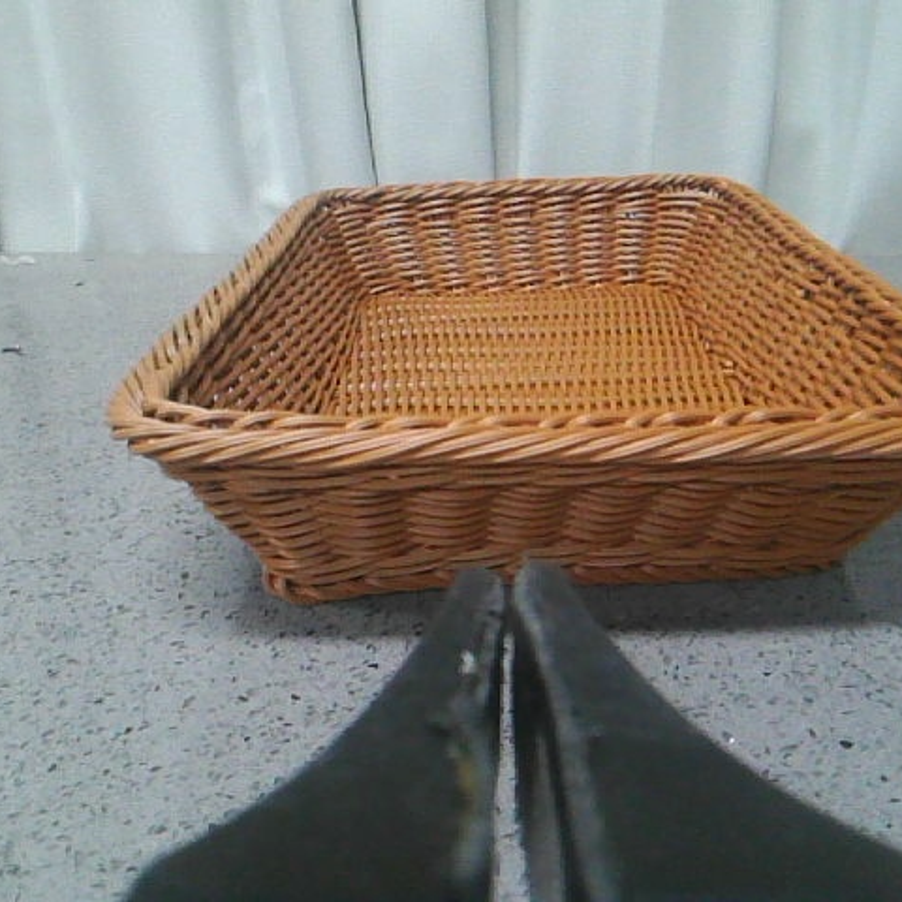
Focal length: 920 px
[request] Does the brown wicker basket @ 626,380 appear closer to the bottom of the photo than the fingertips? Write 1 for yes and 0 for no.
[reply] 0.
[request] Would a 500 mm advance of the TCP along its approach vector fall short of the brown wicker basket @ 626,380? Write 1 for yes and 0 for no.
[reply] 0
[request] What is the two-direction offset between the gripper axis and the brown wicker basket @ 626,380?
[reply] 58 mm to the right, then 54 mm down.
